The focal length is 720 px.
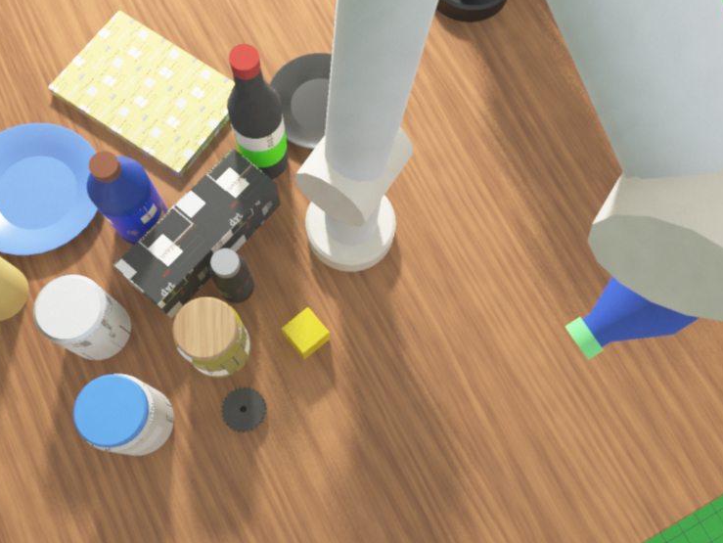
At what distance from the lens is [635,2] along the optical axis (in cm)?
28.3

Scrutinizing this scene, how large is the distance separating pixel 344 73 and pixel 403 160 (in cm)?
21.5

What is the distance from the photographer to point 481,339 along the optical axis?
877 mm

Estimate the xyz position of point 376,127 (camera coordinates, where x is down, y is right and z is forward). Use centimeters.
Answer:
(-11.5, 1.2, 57.7)

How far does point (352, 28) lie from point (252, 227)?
45.8 centimetres

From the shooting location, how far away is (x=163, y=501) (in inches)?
31.88

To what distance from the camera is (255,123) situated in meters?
0.79

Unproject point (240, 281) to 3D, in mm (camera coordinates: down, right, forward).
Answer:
(11, -136, 811)

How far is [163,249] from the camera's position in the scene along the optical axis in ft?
2.70

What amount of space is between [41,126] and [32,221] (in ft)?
0.40

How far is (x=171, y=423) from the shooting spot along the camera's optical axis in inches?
32.29

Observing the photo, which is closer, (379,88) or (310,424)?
(379,88)

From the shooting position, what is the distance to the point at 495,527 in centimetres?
81.5

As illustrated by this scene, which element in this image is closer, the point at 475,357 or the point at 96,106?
the point at 475,357

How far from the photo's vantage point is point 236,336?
29.81 inches

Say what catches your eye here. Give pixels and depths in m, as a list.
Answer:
- gear (238, 404): 0.829 m
- plate (32, 188): 0.907 m
- bottle (256, 113): 0.778 m

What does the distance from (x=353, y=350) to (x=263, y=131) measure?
0.28 metres

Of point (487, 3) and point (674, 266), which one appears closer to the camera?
point (674, 266)
